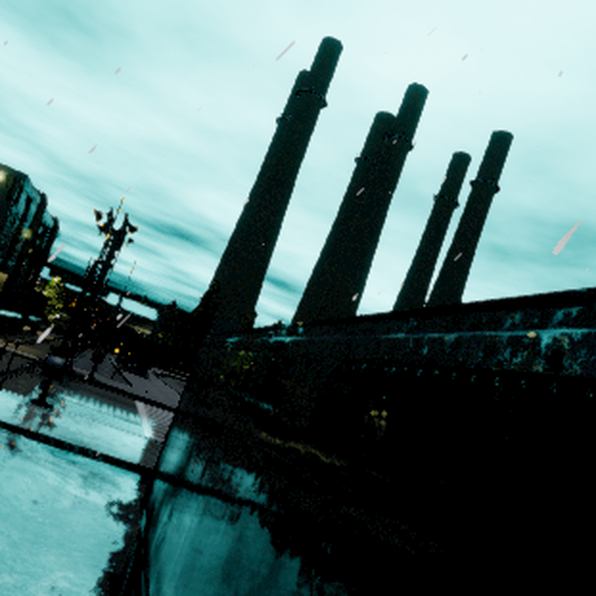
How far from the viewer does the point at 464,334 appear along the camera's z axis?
1.97 meters

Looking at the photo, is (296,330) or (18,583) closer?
(296,330)

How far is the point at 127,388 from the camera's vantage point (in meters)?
38.5

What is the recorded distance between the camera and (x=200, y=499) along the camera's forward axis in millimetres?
5026

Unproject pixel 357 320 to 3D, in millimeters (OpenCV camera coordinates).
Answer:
(298, 132, 3118)

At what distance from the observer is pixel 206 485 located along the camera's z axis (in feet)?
16.5

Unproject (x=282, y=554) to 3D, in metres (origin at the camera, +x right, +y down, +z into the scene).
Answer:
(-0.07, 1.19, 2.73)

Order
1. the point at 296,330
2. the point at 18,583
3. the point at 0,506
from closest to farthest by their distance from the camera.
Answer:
the point at 296,330, the point at 18,583, the point at 0,506

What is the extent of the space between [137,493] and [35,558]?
6116 millimetres

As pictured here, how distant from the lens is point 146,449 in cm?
1862

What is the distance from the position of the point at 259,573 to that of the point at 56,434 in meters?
14.5

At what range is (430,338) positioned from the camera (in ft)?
7.16

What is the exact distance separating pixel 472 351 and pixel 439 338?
0.24 m

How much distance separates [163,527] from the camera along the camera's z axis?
6.27m

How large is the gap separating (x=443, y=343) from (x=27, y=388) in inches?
978

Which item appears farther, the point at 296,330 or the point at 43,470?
the point at 43,470

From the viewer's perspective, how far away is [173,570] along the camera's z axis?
4939mm

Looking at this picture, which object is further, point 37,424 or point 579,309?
point 37,424

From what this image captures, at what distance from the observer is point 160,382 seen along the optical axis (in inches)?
2324

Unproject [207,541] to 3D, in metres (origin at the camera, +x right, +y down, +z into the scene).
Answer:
(-0.64, 1.74, 4.19)

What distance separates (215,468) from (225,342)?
2414 millimetres

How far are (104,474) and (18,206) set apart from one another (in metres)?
64.9

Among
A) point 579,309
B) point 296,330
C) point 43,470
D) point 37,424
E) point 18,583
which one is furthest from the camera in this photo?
point 37,424
